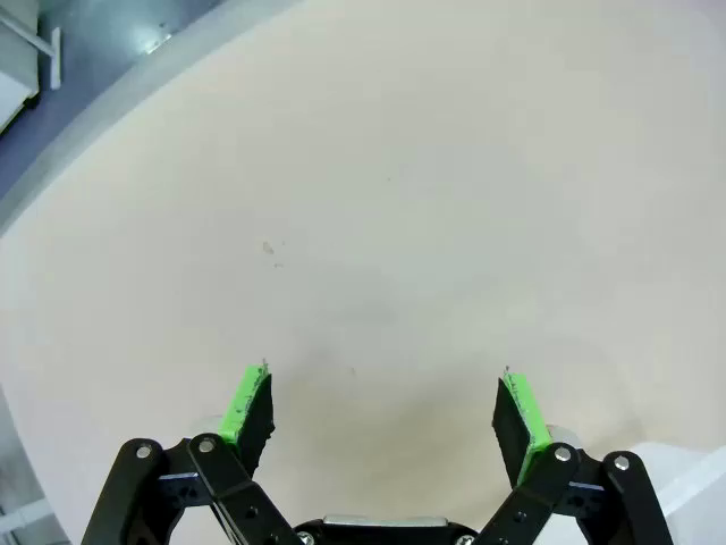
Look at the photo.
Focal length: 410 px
For this image, determine the depth of the spot at pixel (128, 409). (Unit: cm)
25.9 cm from the camera.

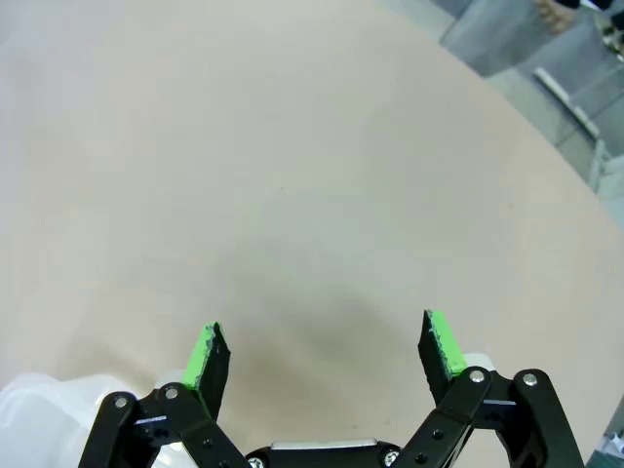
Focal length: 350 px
For this image, determine the depth of the spot at pixel (149, 52). (Unit: cm)
24.9 cm from the camera.

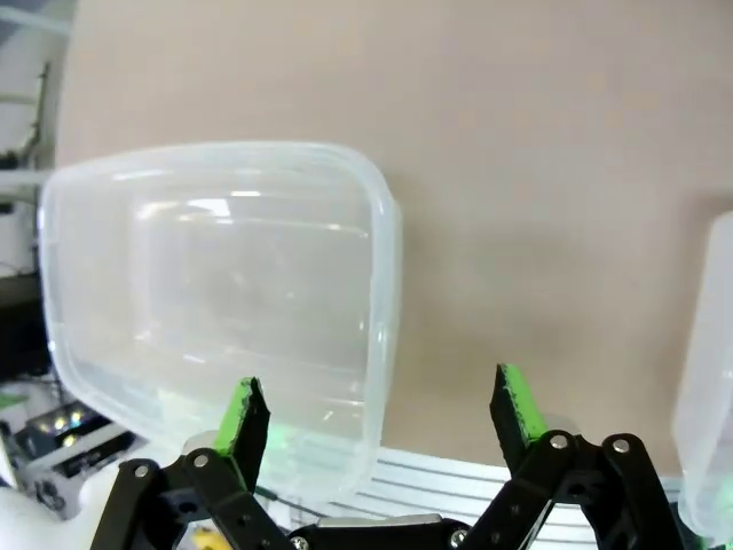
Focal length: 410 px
For this image, determine the depth of the spot at pixel (312, 183). (Unit: cm)
30.7 cm from the camera.

